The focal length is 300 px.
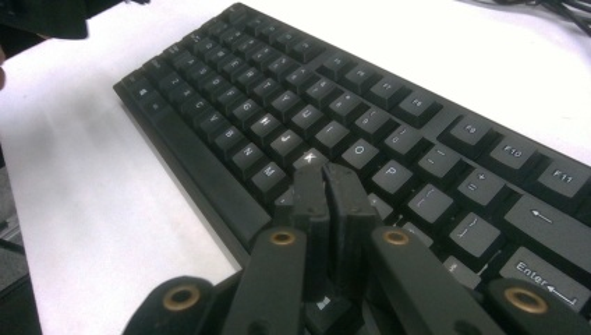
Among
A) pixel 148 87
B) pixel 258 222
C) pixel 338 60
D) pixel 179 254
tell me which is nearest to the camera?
pixel 258 222

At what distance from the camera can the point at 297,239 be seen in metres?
0.067

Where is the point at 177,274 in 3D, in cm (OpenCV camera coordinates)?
(-5.8, 5.3, 15.0)

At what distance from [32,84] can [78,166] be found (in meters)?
0.155

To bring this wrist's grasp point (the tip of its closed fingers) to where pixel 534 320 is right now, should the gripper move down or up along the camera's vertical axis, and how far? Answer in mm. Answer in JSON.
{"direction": "down", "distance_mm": 18}

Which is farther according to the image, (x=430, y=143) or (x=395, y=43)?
(x=395, y=43)

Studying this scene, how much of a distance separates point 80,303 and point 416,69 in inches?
9.26

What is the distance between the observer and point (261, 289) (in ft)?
0.172

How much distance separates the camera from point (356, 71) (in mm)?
173

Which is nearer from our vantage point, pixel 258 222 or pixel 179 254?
pixel 258 222

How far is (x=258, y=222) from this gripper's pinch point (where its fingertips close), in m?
0.039

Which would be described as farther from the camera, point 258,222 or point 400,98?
point 400,98

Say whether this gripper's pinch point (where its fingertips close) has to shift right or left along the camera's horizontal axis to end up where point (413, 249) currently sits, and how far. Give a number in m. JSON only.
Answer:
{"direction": "right", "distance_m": 0.016}

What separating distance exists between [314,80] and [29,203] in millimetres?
205

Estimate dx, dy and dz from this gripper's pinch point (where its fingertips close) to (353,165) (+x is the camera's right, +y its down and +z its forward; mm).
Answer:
(18, -7, 27)

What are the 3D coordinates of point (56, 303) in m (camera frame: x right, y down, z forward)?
(-0.123, 0.070, 0.155)

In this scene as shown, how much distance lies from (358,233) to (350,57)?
0.461 feet

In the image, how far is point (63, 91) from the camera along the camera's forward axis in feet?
0.903

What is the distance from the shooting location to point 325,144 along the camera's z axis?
0.492 ft

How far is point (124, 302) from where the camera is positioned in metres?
0.148

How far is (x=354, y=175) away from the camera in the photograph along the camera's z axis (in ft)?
0.303

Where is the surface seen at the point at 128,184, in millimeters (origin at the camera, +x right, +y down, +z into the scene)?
(-106, 11, 192)

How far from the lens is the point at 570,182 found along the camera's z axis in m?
0.114

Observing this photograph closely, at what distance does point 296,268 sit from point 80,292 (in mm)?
156

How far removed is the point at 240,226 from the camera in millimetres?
137

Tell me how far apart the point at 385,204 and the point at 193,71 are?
0.165 m

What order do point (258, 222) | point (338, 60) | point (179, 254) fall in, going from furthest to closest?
1. point (338, 60)
2. point (179, 254)
3. point (258, 222)
